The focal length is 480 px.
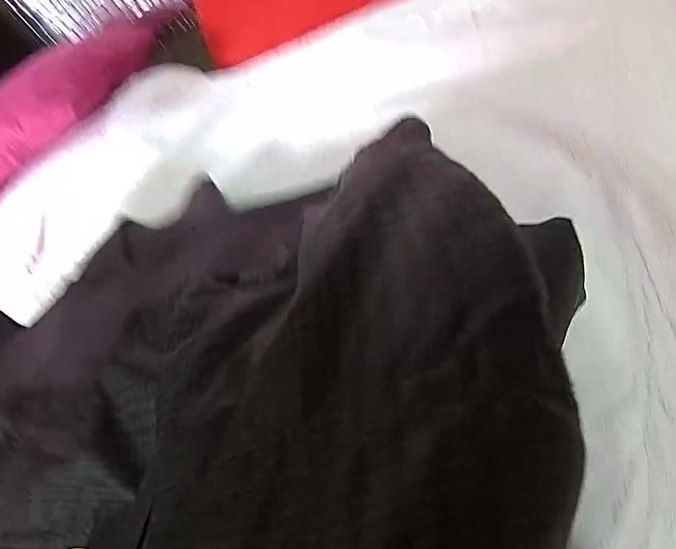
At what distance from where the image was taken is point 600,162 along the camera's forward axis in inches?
8.28

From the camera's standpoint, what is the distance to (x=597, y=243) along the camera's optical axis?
0.188 m

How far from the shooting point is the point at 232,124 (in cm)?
43.6

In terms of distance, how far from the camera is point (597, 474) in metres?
0.135

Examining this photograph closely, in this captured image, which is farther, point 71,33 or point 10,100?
point 71,33

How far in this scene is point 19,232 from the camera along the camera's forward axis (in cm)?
56.0

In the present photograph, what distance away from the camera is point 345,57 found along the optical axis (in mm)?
425

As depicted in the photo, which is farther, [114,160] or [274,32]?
[274,32]

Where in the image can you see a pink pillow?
(37,122)

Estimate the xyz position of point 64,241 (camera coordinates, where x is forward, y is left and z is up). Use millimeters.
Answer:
(516, 330, 49)

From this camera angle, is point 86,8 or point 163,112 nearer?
point 163,112

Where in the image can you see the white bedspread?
(667, 262)

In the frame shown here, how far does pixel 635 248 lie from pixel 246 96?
0.400 meters

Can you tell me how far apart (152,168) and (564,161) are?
0.404 meters

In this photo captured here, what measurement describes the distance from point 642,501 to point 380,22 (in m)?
0.494

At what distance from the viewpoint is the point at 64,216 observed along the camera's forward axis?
0.524m

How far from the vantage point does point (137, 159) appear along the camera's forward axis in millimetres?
497

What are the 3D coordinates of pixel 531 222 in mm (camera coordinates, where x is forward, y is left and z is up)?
(209, -90, 26)

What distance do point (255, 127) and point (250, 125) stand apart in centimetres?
1.1
